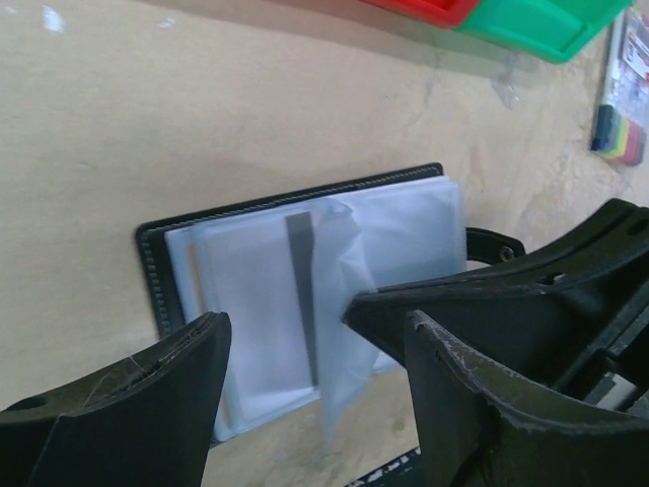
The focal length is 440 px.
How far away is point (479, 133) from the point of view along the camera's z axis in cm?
29.0

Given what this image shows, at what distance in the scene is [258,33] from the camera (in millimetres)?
186

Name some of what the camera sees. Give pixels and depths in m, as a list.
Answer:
- grey strip (301, 274): 0.201 m
- tabletop (23, 152): 0.142 m

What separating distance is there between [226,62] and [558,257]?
15.2 centimetres

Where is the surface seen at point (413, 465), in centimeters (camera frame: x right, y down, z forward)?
(6.0, 14.9, 28.9)

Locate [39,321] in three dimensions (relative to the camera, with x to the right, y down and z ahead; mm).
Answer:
(-98, 27, 151)

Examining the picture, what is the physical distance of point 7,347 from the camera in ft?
0.48

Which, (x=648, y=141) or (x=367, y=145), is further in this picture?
(x=648, y=141)

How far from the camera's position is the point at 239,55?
0.598 ft

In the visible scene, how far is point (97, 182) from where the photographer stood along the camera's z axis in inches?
6.16

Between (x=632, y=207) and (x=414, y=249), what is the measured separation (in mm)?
88

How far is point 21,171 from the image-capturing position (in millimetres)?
143

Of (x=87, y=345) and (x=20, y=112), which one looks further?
(x=87, y=345)

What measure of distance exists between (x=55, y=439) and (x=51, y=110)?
0.411 ft

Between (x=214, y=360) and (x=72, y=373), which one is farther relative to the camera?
(x=72, y=373)

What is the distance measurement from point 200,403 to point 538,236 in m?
0.33

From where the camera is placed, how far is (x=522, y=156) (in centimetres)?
32.8

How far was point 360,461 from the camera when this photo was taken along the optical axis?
261 millimetres
